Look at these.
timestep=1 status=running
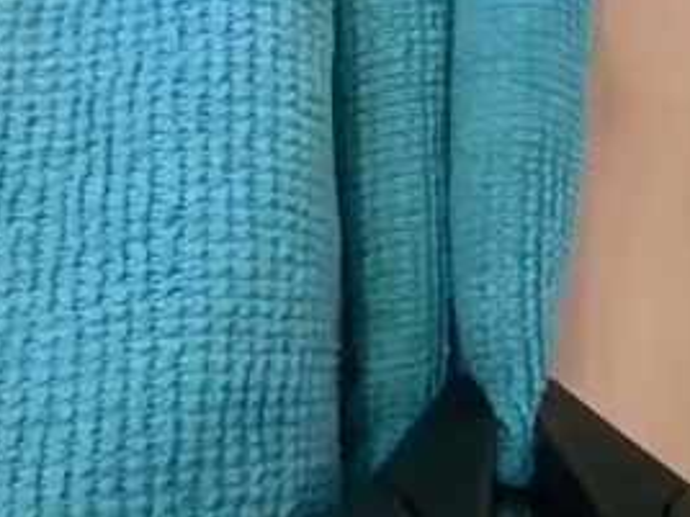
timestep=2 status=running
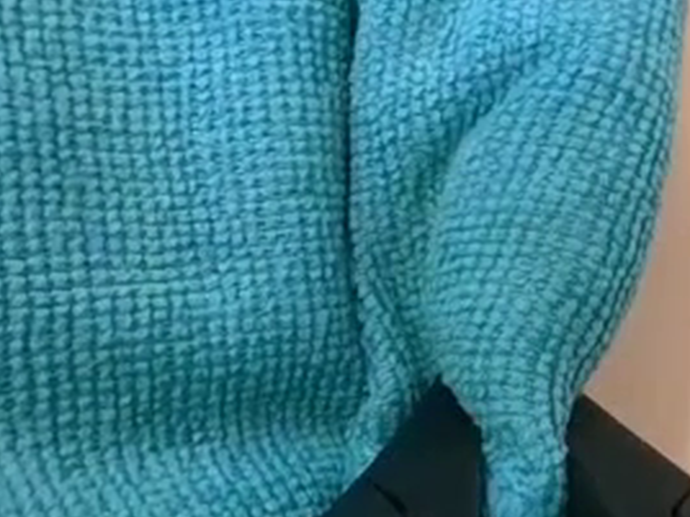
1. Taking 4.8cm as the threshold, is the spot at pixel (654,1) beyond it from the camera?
Yes.
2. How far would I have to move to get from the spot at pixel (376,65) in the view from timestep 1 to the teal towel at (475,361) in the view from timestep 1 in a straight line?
3.9cm.
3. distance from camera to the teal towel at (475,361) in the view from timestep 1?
9.8cm.
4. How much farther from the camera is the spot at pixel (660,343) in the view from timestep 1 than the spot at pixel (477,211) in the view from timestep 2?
6.4cm.
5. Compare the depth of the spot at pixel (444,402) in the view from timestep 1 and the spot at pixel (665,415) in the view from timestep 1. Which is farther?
The spot at pixel (665,415) in the view from timestep 1.
